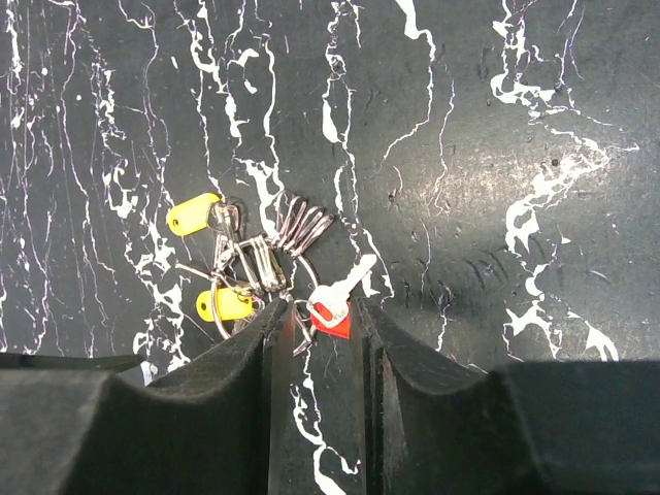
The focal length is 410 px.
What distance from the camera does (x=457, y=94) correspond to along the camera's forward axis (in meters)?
0.22

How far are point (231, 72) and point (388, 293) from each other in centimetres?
18.1

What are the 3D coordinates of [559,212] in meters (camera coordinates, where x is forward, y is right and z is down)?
(0.206, 0.117, -0.020)

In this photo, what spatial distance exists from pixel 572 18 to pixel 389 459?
22.4 centimetres

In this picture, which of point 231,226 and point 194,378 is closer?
point 194,378

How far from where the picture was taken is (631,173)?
194mm

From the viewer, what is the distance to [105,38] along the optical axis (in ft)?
1.03

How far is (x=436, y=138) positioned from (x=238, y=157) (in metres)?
0.13

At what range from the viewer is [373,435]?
0.342 ft

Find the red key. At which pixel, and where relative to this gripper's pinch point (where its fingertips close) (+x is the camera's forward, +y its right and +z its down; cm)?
(332, 307), offset (10.0, 0.9, 1.8)

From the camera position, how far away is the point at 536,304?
21.3 centimetres

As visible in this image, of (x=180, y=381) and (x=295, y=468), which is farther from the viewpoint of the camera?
(x=295, y=468)

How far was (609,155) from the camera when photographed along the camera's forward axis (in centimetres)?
19.7

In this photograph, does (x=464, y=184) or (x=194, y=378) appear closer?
(x=194, y=378)

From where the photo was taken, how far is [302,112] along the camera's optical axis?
25.7 cm

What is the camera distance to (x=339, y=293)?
0.25 meters

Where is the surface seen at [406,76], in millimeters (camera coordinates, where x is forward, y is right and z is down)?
(231, 44, -100)

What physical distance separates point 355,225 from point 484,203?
0.245 ft
